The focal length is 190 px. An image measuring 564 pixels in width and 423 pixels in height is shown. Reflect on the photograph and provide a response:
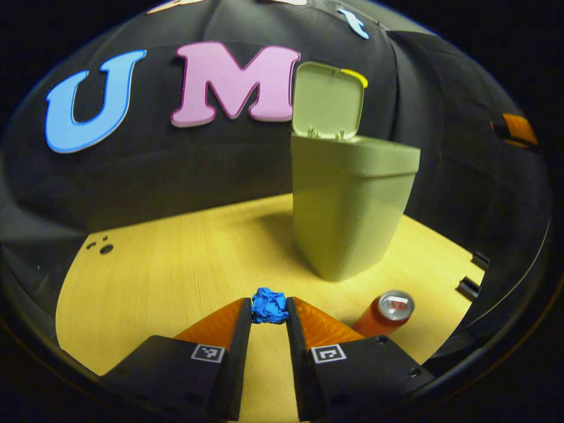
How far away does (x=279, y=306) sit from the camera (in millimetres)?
118

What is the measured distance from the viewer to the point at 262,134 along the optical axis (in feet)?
1.66

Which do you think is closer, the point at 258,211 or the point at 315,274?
the point at 315,274

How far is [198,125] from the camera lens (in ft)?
1.32

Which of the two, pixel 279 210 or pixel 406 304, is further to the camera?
pixel 279 210

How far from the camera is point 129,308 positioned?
8.71 inches

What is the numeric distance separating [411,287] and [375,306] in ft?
0.69

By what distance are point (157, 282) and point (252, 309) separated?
1.014ft

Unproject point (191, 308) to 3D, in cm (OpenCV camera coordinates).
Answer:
(-15.4, 19.1, 25.9)

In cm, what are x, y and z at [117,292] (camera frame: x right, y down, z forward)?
(-34.2, 19.4, 24.3)

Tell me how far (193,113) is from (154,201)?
1.015 ft

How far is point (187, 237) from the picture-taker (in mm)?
451

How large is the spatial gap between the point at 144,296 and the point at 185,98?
0.52 meters

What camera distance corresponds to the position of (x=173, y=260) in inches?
14.40

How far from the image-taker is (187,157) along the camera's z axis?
0.44 m

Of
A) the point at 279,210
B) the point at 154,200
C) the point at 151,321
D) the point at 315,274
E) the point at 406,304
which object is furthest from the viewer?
the point at 279,210

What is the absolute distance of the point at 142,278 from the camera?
11.83 inches

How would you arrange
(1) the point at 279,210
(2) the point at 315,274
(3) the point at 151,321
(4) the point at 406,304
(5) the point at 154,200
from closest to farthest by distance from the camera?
1. (4) the point at 406,304
2. (3) the point at 151,321
3. (2) the point at 315,274
4. (5) the point at 154,200
5. (1) the point at 279,210

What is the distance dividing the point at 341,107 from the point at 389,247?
408 millimetres

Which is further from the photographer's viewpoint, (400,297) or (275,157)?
(275,157)

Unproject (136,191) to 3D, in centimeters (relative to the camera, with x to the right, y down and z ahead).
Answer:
(-41.3, -7.0, 41.6)

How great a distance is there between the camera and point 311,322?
0.305ft

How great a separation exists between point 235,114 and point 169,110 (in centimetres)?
17.5
